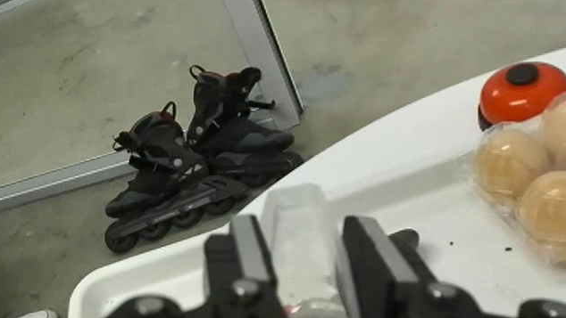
The camera is separated from the spot at pixel (303, 246) by 0.17 m.
The distance between the camera and the spot at pixel (145, 7) comes out to 2.92 m.
The picture puts the spot at pixel (207, 73) at a depth of 1.87 m.
The spot at pixel (336, 150) is at a depth of 0.61 m.
The spot at pixel (534, 50) sits 1.85 m from the camera.
